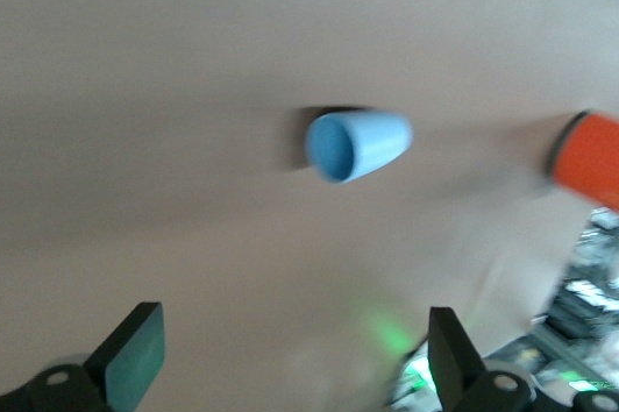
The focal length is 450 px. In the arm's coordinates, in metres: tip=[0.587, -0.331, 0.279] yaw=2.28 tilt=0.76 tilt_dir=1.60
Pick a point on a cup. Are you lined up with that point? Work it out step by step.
Cup: at (369, 135)
Spot straight below the gripper: (100, 96)
Gap right in the image ≈ 0.239 m
Gap up in the image ≈ -0.087 m
Image right, in the arm's axes = (cos(yaw), sin(yaw)) = (cos(2.28), sin(2.28)) = (-0.651, 0.759)
Image up, in the arm's axes = (-sin(yaw), cos(yaw)) = (-0.759, -0.651)
Move = gap right × image right + gap up × image up = 0.239 × (-0.651, 0.759) + (-0.087) × (-0.759, -0.651) = (-0.090, 0.238) m
New position = tip + move = (0.587, -0.331) + (-0.090, 0.238) = (0.497, -0.093) m
Length of the move = √((-0.090)² + 0.238²) = 0.254 m
Lined up (within 0.02 m)? 0.254 ≥ 0.02, so no
